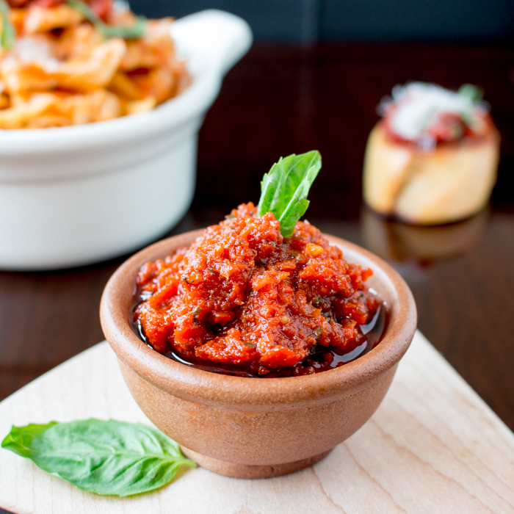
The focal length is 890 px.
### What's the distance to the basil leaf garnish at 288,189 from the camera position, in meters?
about 0.268 meters

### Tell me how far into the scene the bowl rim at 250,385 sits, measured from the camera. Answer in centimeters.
about 23.7 centimeters

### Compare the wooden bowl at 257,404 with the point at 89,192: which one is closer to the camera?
the wooden bowl at 257,404

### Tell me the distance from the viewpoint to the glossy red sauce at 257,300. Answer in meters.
about 0.253 meters

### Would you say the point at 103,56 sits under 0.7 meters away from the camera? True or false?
true

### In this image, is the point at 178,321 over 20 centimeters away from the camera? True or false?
true

